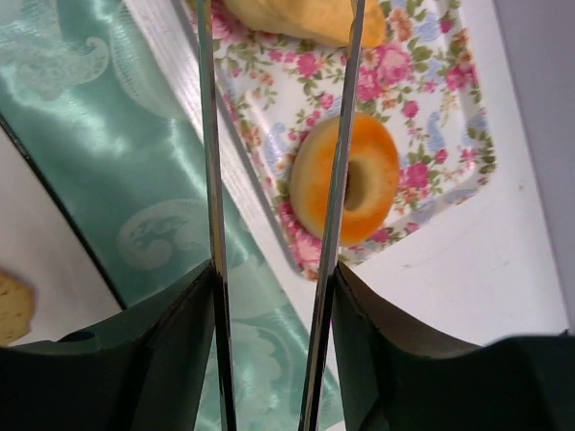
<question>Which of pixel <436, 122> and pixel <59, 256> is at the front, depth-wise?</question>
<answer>pixel <59, 256></answer>
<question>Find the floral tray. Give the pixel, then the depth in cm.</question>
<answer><434, 75>, 32 cm</answer>
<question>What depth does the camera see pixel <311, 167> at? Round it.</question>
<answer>about 26 cm</answer>
